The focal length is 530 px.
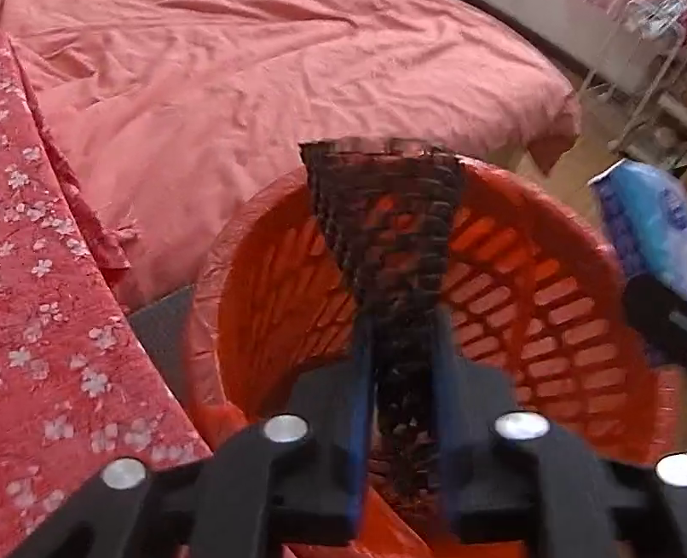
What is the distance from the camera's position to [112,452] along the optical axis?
0.596 ft

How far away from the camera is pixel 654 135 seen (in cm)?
167.7

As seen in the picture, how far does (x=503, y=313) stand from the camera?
1.293 feet

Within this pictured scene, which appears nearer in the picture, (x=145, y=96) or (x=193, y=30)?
(x=145, y=96)

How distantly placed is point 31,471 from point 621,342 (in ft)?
1.077

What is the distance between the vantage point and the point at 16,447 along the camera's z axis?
6.71 inches

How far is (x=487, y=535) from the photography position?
0.070 meters

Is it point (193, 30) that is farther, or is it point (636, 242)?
point (193, 30)

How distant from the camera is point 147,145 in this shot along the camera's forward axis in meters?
0.622

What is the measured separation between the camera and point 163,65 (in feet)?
2.440

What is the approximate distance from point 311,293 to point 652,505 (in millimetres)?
332

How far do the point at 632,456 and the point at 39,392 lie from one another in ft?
0.962

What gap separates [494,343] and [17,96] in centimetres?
39.9

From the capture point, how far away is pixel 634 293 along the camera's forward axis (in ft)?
0.476

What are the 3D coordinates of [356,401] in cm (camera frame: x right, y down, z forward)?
(0.2, 2.2, 9.1)

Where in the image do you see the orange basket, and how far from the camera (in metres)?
[526,328], 0.381 metres

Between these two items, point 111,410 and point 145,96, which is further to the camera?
point 145,96

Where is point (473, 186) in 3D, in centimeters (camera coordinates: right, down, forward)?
(8.6, -6.1, 33.9)
